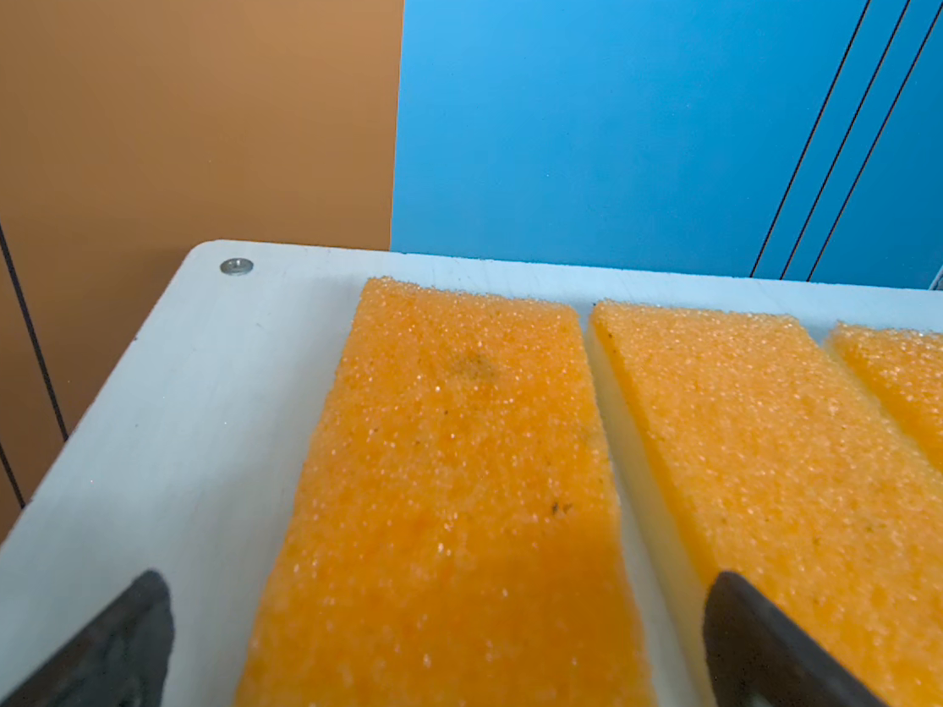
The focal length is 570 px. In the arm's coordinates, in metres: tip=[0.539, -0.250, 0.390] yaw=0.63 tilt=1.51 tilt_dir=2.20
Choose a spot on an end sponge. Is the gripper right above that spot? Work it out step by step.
End sponge: at (441, 488)
Where the gripper would land: (433, 625)
Offset right in the picture ≈ 0.001 m
Offset up in the picture ≈ 0.027 m
Picture right, in the arm's axes = (cos(yaw), sin(yaw)) = (cos(0.63), sin(0.63)) = (0.808, 0.589)
Picture up, in the arm's axes = (-sin(yaw), cos(yaw)) = (-0.589, 0.808)
Move = offset right · picture right + offset up · picture up = 0.001 · (0.808, 0.589) + 0.027 · (-0.589, 0.808) = (-0.015, 0.022) m
Target = tip + move = (0.539, -0.250) + (-0.015, 0.022) = (0.524, -0.228) m
Distance to move = √((-0.015)² + 0.022²) = 0.027 m
Lined up (within 0.02 m)? 0.027 ≥ 0.02, so no
